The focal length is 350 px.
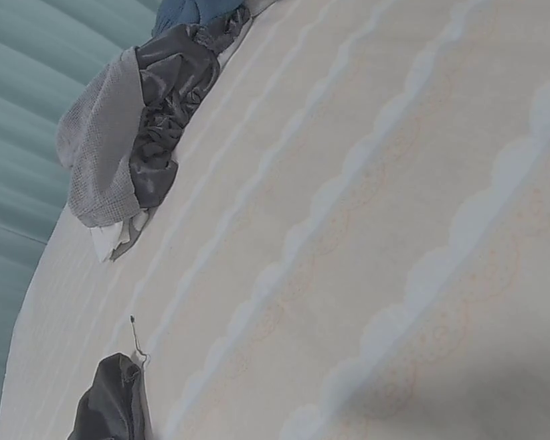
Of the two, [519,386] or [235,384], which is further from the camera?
[235,384]

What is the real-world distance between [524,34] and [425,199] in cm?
10.1

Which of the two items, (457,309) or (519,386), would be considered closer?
(519,386)

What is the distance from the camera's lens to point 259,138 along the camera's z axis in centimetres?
27.3

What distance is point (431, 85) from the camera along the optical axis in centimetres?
17.0

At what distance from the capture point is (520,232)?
107 mm

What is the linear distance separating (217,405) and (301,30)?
31.9 cm

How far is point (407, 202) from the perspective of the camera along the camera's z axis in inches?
5.89

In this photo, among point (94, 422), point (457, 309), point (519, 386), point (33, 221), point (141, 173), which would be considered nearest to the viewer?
point (519, 386)

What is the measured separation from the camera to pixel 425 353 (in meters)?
0.113

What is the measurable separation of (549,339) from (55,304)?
0.822m

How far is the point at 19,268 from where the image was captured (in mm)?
1573

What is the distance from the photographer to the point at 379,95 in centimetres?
19.5

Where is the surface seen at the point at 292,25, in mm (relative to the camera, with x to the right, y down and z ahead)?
(16, -194, 333)

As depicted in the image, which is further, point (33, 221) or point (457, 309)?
point (33, 221)

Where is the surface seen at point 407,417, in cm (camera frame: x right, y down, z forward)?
(4.8, 6.9, 10.5)

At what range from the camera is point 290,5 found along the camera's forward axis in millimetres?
370

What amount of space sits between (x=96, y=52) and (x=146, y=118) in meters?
1.236

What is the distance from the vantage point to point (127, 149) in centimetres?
38.4

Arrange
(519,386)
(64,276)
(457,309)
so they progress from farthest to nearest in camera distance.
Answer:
(64,276), (457,309), (519,386)

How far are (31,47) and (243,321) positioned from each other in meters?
1.596

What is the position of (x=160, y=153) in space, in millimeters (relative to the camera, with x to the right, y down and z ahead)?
(-134, -81, 408)

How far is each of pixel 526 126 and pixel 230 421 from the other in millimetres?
200
